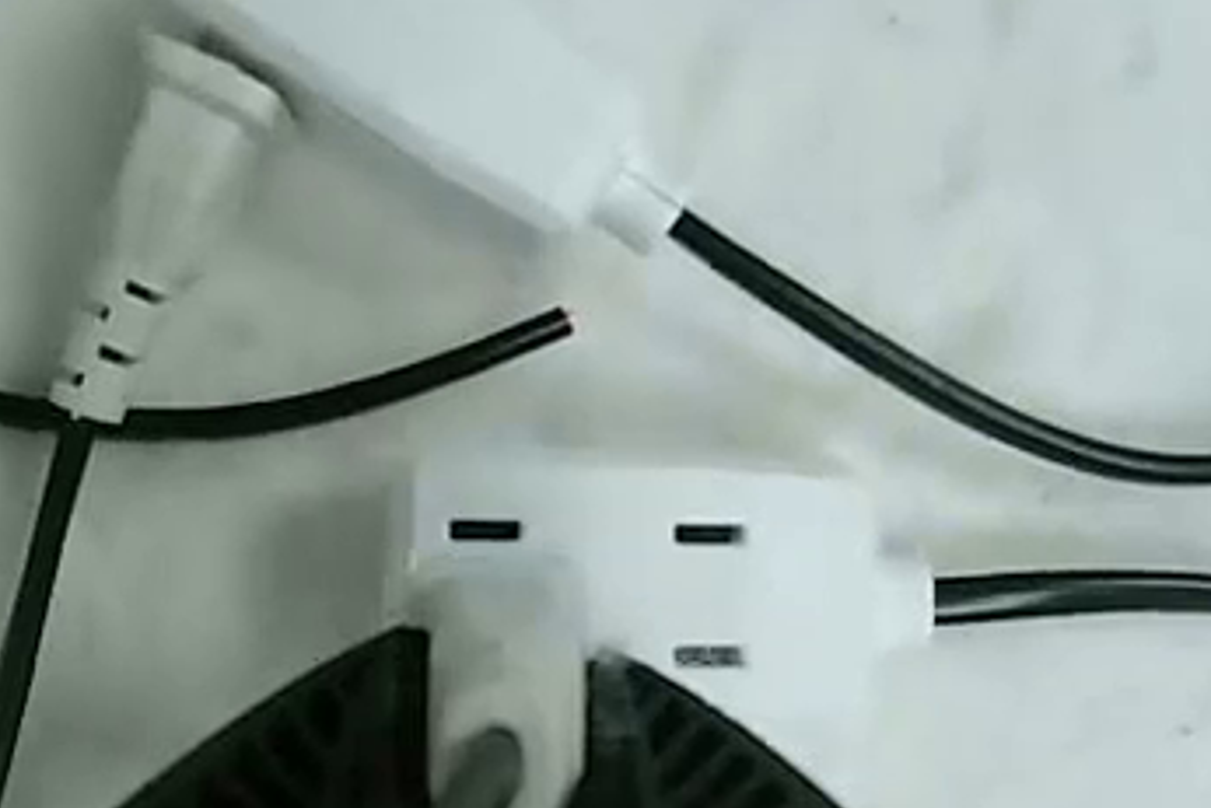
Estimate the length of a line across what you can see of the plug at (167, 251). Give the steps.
Physical span ≈ 4.0 cm
Opposite edges: (121, 418), (220, 61)
Apparent span = sqrt((220 - 121)^2 + (418 - 61)^2) = 370 px
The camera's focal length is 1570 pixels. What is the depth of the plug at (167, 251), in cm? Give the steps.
Depth = focal length * physical span / apparent span = 1570 * 4.0 / 370 = 17.0 cm
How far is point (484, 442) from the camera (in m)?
0.172
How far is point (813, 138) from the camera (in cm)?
17.9
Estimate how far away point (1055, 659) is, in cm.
17.2
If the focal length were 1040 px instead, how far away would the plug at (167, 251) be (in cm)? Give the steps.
Depth = focal length * physical span / apparent span = 1040 * 4.0 / 370 = 11.2 cm
